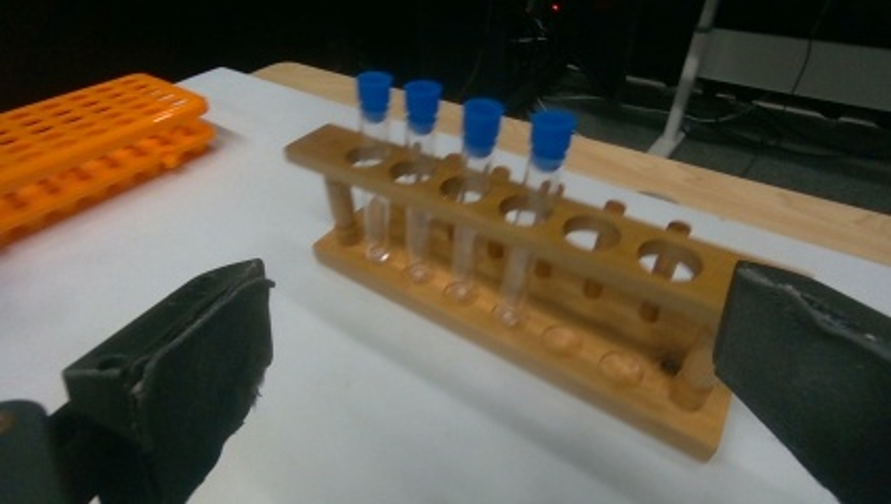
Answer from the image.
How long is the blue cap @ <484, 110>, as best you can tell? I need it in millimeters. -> I'd put the blue cap @ <484, 110> at 22 mm.
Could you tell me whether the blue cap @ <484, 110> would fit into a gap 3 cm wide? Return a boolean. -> true
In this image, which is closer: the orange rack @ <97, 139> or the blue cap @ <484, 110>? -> It looks like the blue cap is nearer.
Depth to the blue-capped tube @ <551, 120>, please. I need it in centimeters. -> Looks like 17 cm.
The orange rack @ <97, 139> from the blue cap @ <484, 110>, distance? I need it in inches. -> 13 in
